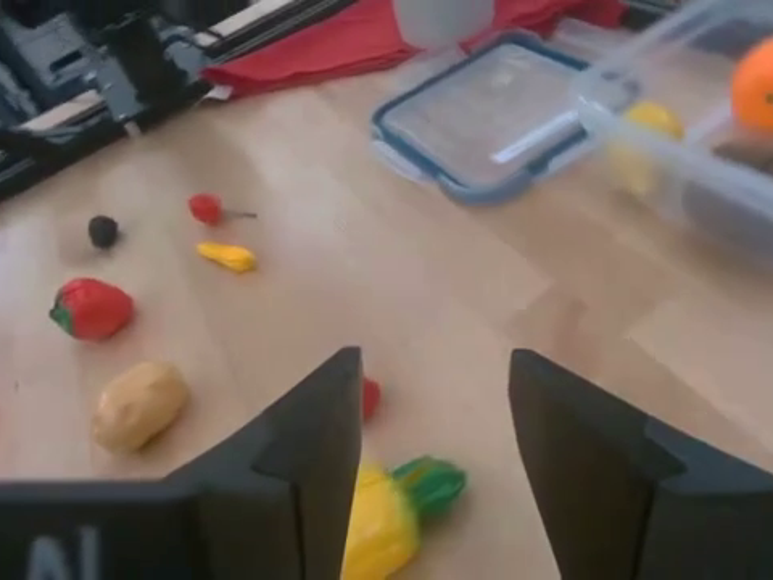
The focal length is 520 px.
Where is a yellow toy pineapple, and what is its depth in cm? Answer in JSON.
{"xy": [406, 497], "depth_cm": 21.7}
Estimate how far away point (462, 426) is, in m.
0.262
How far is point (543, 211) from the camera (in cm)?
34.4
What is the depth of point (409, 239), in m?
0.363
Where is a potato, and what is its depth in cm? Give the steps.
Location: (145, 395)
Opposite edges: (94, 438), (180, 374)
Apparent size = sqrt((180 - 94)^2 + (438 - 374)^2) = 107 px
Real size ≈ 5.7 cm
Depth = focal length * real size / apparent size = 520 * 5.7 / 107 = 27.7 cm
